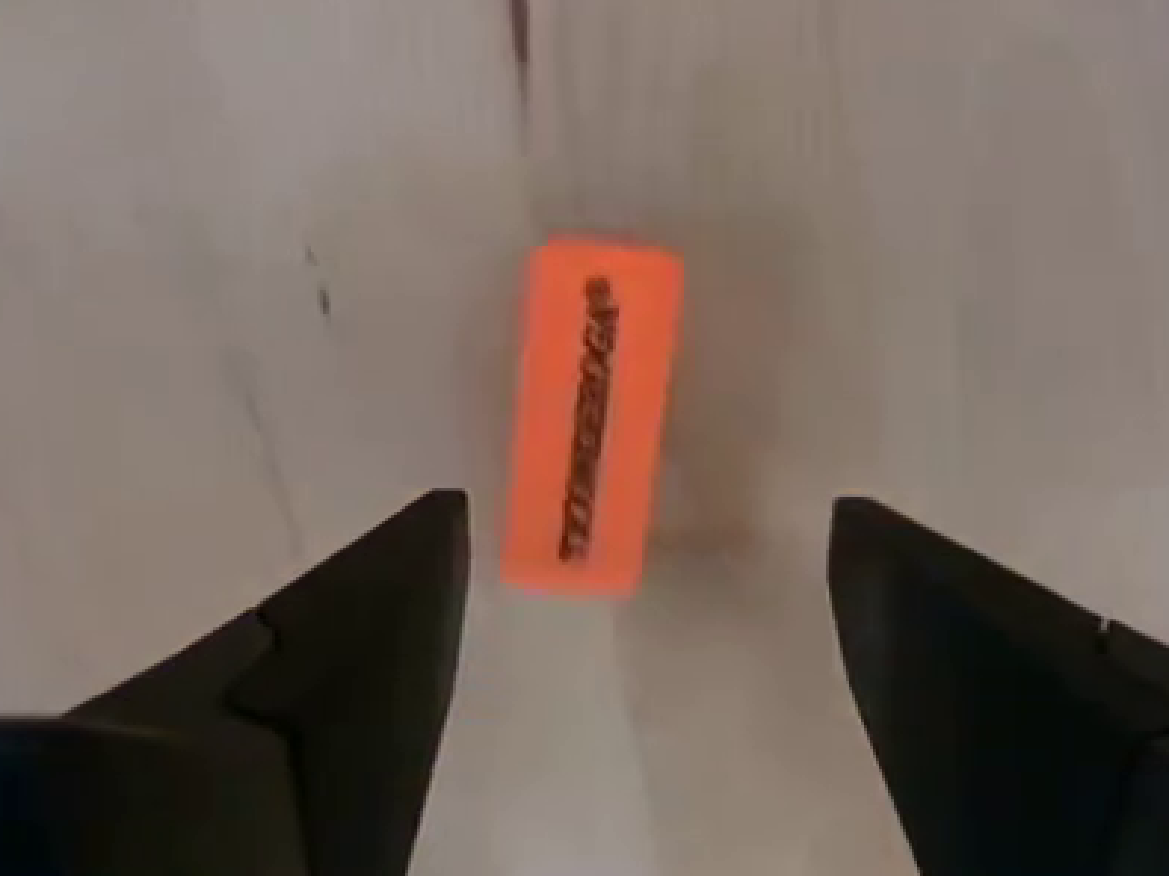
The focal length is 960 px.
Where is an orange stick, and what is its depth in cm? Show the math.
Position in the image: (602, 285)
Endpoints: (568, 593), (610, 243)
Size in the image = sqrt((610 - 568)**2 + (593 - 243)**2) = 353 px
Physical size ~ 5.2 cm
Depth = focal length * physical size / size in the image = 960 * 5.2 / 353 = 14.1 cm
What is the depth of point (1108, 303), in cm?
14.6
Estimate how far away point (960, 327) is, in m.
0.147
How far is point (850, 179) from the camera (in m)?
0.142
